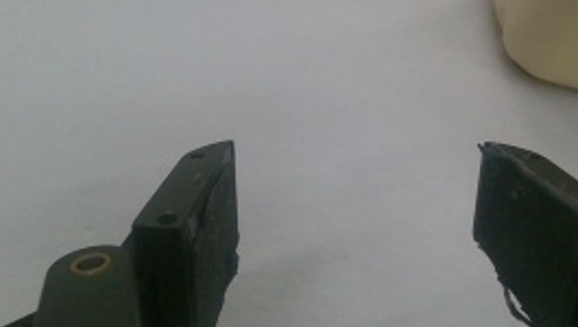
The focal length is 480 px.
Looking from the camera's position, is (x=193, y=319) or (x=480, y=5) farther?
(x=480, y=5)

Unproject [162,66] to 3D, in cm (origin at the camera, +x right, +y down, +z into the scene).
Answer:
(-4.5, -3.5, 17.3)

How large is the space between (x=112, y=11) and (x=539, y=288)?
0.17m

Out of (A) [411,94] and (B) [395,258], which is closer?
(B) [395,258]

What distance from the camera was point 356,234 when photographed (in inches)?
5.75

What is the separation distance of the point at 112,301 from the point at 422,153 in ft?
0.43

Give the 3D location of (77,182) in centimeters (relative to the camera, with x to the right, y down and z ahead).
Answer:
(-6.2, 0.6, 14.2)

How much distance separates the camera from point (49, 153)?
0.15 meters

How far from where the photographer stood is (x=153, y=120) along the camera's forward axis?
0.521 ft

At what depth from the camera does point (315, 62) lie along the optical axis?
0.19 metres

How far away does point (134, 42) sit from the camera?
178mm

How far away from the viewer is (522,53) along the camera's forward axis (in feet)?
0.63

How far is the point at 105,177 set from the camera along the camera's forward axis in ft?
0.47

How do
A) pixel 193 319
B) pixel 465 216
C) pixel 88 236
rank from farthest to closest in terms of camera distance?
pixel 465 216 → pixel 88 236 → pixel 193 319

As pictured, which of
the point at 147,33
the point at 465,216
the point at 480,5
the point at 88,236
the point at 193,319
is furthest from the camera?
the point at 480,5

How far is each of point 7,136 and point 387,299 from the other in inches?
4.88

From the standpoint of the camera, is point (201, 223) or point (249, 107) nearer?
point (201, 223)

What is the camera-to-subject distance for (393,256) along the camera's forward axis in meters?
0.14

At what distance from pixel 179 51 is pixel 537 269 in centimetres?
14.4

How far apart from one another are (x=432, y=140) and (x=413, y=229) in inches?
1.58

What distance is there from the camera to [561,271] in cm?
7.1

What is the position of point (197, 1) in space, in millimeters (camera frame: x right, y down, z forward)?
(-37, -67, 197)

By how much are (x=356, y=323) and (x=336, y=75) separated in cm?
9.7
